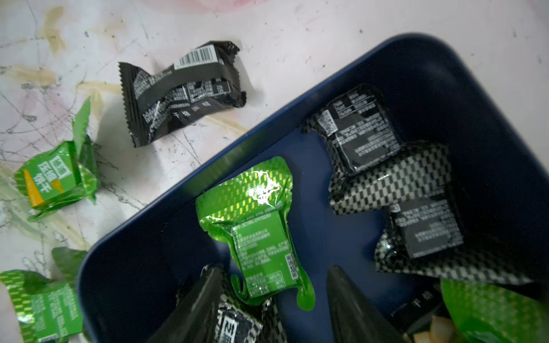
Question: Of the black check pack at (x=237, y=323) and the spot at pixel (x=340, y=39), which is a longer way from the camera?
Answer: The spot at pixel (x=340, y=39).

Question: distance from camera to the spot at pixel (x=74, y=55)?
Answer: Approximately 15.4 centimeters.

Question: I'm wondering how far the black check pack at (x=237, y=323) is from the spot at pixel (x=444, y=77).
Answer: Approximately 15.6 centimeters.

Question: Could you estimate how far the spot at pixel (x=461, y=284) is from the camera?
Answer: Approximately 10.0 centimeters.

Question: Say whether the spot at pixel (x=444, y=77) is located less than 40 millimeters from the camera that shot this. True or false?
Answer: False.

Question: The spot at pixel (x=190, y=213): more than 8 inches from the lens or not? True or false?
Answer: False.

